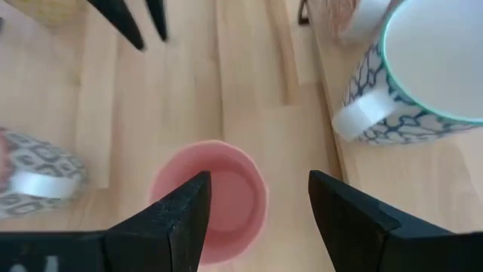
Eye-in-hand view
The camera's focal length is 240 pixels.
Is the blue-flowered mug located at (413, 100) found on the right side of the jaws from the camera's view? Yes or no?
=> yes
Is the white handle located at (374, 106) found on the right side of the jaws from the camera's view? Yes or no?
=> yes
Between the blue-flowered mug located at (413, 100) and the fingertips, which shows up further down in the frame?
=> the fingertips
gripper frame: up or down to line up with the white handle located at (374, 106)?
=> up
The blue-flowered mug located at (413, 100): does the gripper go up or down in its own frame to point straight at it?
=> up
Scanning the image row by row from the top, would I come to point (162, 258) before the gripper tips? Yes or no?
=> no
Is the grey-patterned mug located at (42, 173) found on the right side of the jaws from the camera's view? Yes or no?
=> no
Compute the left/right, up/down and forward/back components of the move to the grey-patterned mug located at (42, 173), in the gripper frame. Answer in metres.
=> 0.180 left; 0.046 down; 0.085 forward
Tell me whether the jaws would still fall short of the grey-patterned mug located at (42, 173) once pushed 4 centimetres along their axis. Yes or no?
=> yes
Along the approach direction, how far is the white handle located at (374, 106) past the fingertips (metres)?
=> 0.037
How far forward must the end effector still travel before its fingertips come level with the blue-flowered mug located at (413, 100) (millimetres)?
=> 27
